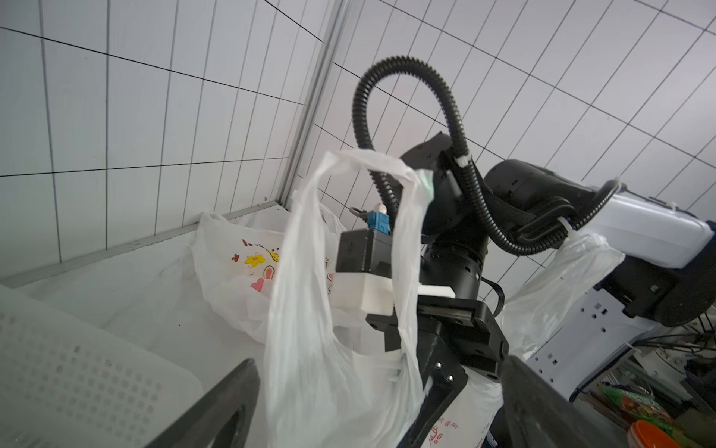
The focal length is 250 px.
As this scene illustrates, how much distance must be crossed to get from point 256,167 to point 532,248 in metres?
0.685

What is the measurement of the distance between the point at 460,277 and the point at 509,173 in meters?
0.121

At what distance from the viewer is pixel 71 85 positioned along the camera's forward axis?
1.064 ft

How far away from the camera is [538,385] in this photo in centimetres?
7.7

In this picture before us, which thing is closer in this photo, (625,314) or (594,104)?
(625,314)

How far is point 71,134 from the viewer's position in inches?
13.66

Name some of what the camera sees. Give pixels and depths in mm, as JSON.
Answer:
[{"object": "white perforated basket", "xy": [77, 368], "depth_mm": 246}]

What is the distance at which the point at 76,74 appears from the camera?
323 millimetres

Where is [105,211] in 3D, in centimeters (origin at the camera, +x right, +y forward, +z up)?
(-45.1, 42.8, 2.2)

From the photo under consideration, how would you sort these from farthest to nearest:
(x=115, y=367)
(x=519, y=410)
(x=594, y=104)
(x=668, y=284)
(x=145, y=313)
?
(x=594, y=104), (x=145, y=313), (x=668, y=284), (x=115, y=367), (x=519, y=410)

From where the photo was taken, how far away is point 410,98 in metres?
0.662

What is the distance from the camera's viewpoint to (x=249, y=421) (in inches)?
3.54

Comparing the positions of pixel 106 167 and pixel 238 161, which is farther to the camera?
pixel 238 161

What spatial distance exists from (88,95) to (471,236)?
51.8cm

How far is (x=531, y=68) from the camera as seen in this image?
56.1 centimetres

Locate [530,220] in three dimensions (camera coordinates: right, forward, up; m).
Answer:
(0.138, 0.218, 0.003)

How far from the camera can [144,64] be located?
37.6 cm

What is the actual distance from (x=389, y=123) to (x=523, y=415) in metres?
0.692
